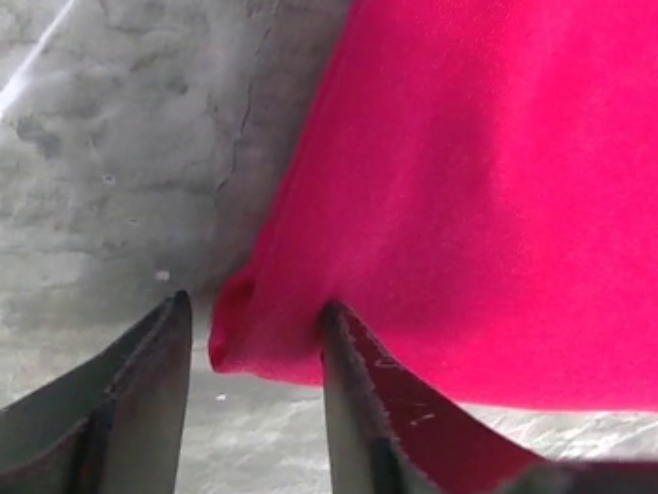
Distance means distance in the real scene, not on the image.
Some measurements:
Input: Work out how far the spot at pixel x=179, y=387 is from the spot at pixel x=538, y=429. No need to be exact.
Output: 13 cm
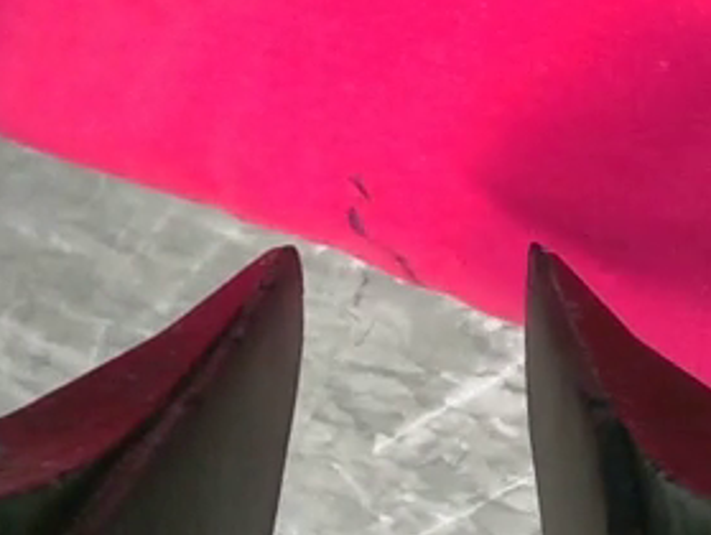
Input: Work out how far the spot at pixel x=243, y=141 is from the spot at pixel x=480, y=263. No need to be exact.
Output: 6 cm
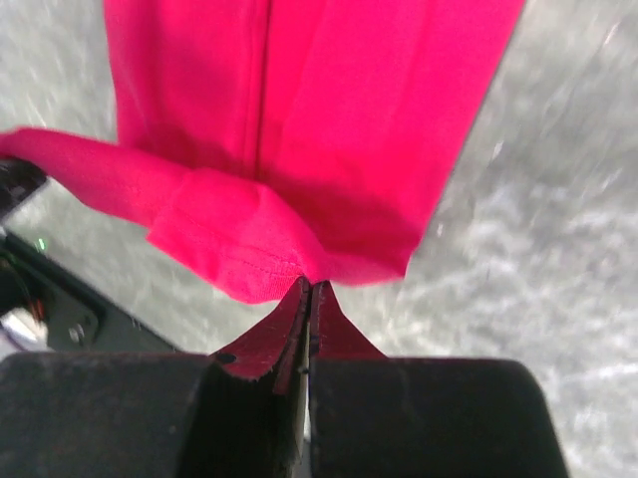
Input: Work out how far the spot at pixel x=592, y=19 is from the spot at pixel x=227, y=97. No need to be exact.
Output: 18 cm
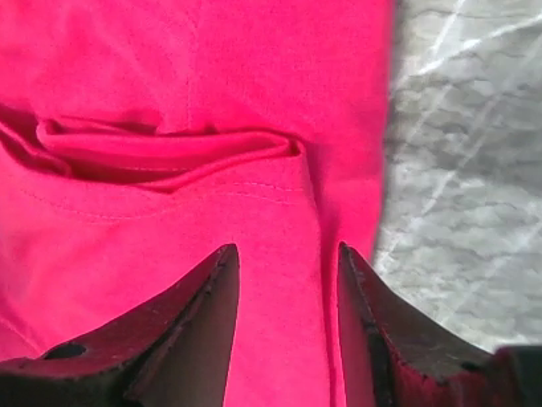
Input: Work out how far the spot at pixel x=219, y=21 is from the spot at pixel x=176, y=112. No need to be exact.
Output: 4 cm
